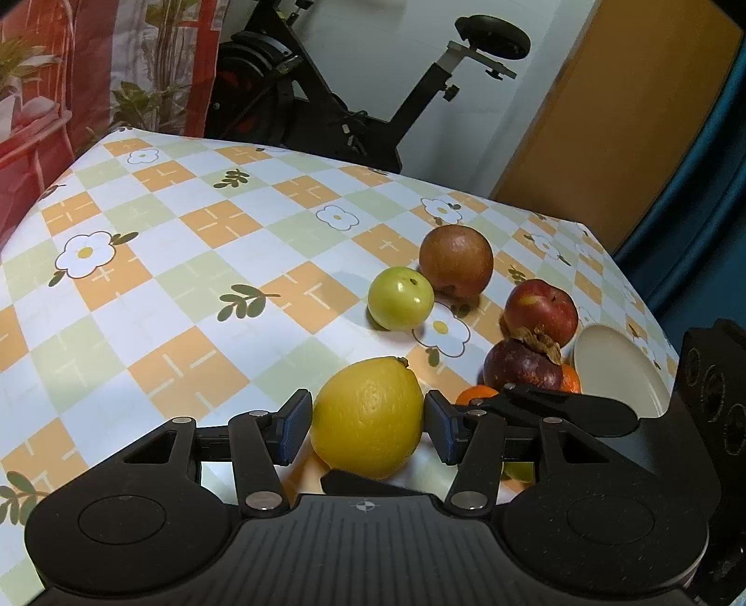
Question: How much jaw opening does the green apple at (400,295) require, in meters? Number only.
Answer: 0.045

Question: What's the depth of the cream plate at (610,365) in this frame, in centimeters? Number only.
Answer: 31.1

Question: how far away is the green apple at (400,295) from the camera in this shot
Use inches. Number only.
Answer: 9.0

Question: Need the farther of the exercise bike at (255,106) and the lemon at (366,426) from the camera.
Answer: exercise bike

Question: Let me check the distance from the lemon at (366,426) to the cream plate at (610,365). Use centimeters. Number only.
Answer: 31.6

